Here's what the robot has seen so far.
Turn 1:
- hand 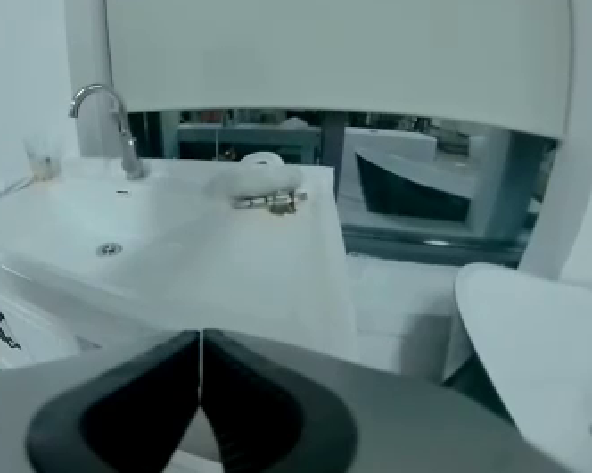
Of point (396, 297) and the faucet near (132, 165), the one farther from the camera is point (396, 297).
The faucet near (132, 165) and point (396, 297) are 890 mm apart.
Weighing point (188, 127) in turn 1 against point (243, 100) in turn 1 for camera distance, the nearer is point (243, 100) in turn 1.
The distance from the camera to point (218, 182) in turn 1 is 613 mm.
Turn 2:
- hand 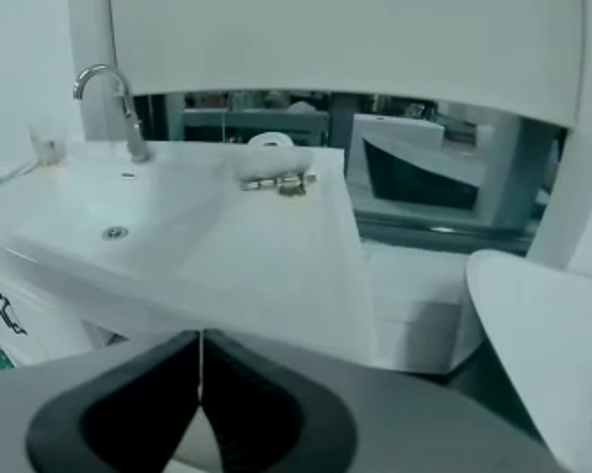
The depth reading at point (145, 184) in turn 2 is 554 mm.
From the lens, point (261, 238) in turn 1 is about 443 mm away.
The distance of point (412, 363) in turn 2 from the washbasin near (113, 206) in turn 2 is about 1096 mm.
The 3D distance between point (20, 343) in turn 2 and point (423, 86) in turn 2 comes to 1323 mm.
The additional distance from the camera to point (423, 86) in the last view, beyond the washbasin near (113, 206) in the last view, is 173 mm.
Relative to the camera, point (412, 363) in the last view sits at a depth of 980 mm.
